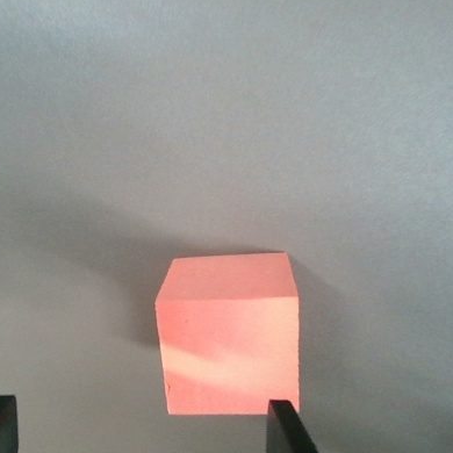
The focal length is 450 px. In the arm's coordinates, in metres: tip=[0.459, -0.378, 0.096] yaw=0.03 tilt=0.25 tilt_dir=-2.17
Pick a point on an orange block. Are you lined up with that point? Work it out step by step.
Orange block: at (229, 336)
Spot straight below the gripper: (162, 363)
Error right in the picture ~ 0.030 m
Error up in the picture ~ 0.015 m
Picture right, in the arm's axes = (cos(yaw), sin(yaw)) = (cos(0.03), sin(0.03)) = (1.000, 0.030)
Picture up, in the arm's axes = (-sin(yaw), cos(yaw)) = (-0.030, 1.000)
Move = error right * picture right + error up * picture up = 0.030 * (1.000, 0.030) + 0.015 * (-0.030, 1.000) = (0.030, 0.016) m
New position = tip + move = (0.459, -0.378) + (0.030, 0.016) = (0.489, -0.362) m
Distance to move = sqrt(0.030**2 + 0.016**2) = 0.034 m
Lined up (within 0.02 m)? 0.034 >= 0.02, so no
